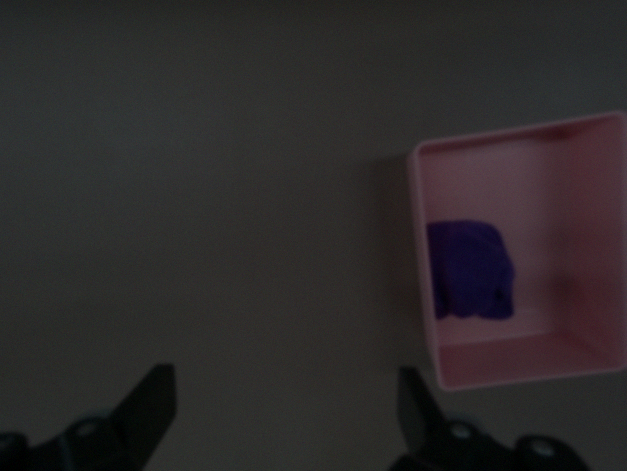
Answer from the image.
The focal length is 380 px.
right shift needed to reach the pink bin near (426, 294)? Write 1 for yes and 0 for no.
1
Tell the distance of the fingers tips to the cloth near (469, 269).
about 0.416 metres
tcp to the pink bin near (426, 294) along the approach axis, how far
about 0.328 metres
